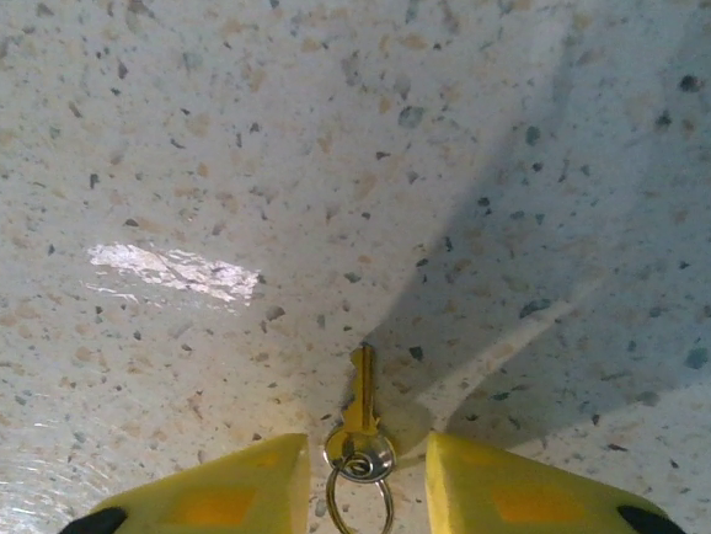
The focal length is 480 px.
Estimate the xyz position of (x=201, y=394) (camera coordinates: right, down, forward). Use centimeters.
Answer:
(-3.0, 2.5, 9.4)

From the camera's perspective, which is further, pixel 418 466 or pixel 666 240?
pixel 418 466

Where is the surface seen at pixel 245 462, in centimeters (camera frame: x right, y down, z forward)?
(-1.8, 3.2, 7.8)

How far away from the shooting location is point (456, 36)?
0.220 feet

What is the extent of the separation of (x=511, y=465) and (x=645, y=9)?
2.65 inches

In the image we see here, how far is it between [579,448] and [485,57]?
0.071m

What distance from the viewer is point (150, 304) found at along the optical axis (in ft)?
0.291

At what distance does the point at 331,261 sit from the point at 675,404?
65 mm

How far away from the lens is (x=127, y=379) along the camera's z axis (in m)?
0.095

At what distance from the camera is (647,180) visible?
2.77 inches

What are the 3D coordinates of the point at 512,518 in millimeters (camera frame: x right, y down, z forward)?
(24, 38, 72)

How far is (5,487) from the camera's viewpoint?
0.111m

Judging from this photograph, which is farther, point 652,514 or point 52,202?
point 52,202

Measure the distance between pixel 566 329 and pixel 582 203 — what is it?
0.070ft

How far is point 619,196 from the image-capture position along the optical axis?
2.82 inches

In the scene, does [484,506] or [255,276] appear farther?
[255,276]

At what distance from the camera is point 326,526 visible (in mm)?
103

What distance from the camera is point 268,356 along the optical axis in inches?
3.52

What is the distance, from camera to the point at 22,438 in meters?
0.105

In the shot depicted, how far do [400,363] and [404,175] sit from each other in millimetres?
34
